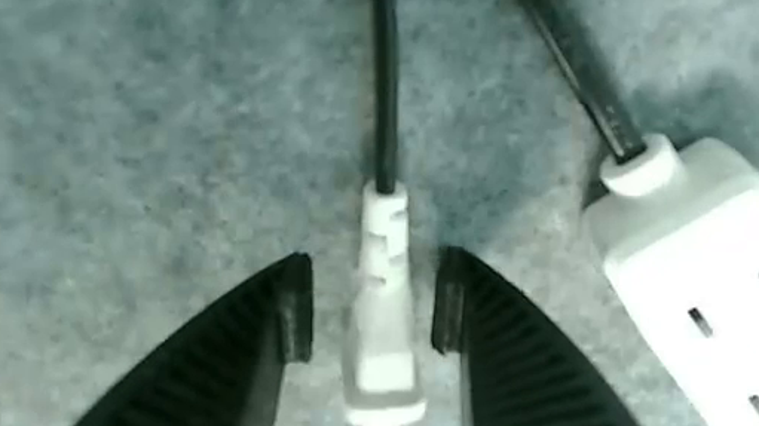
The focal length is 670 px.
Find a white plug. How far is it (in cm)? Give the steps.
Position in the image: (379, 365)
Opposite edges: (347, 329), (414, 324)
Apparent span = √((414 - 347)² + (329 - 324)²) = 67 px
True span ≈ 1.1 cm
Distance from the camera = focal length · true span / apparent span = 670 · 1.1 / 67 = 11.0 cm
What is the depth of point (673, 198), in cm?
10.2
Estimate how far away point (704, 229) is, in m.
0.099
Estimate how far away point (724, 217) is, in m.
0.099
